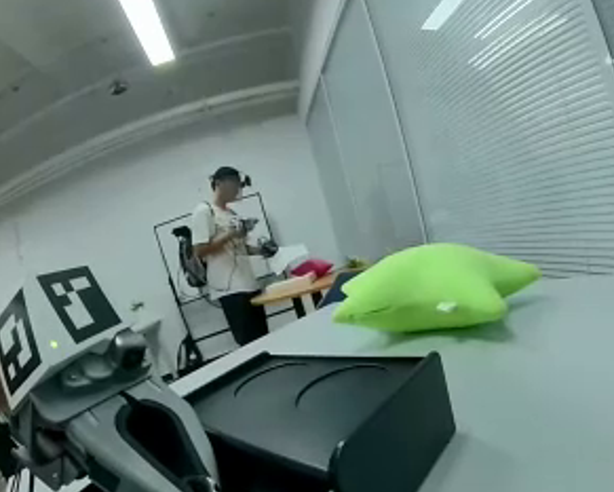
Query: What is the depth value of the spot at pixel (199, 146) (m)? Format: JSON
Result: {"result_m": 3.93}
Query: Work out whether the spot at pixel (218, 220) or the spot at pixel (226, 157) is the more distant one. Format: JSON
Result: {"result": "spot at pixel (226, 157)"}
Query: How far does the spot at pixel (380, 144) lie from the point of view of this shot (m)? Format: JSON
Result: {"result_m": 1.90}
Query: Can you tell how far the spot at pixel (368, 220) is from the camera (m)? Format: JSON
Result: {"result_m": 2.46}
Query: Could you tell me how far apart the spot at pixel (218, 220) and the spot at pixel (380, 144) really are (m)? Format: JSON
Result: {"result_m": 1.17}
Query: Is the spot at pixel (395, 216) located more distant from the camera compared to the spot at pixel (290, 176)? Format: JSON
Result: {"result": false}
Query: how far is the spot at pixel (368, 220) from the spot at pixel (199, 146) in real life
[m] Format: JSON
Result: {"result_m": 2.46}
